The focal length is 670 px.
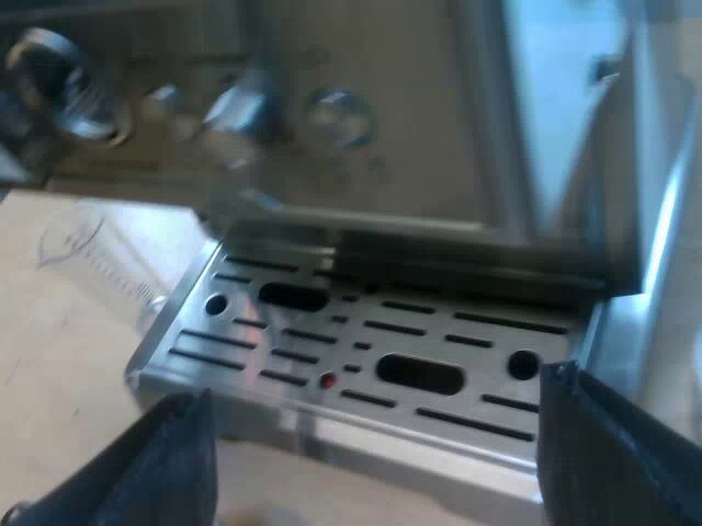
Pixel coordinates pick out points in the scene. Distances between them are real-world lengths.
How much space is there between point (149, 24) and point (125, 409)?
1.311ft

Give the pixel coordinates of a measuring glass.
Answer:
(93,263)

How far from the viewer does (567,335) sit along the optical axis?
0.372 m

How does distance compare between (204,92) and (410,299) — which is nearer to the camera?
(204,92)

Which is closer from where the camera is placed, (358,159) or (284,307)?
(358,159)

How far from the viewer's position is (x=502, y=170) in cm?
18.0

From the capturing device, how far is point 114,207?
69.1 centimetres

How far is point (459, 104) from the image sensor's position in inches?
6.55

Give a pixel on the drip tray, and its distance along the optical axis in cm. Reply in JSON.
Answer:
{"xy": [329, 329], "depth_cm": 43.1}

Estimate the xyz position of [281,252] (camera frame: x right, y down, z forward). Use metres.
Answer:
(-0.058, -0.016, 0.487)

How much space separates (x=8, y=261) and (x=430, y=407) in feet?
1.721

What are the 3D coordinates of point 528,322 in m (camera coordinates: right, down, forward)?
(0.096, 0.027, 0.385)

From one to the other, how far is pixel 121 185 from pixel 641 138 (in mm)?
228

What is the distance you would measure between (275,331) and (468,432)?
151 millimetres

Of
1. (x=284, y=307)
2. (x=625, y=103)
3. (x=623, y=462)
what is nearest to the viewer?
(x=623, y=462)

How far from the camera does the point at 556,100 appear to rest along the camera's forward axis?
0.189 meters

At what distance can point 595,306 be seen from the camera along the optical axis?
37.8cm

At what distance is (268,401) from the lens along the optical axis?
1.359ft

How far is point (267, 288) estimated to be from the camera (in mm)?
475
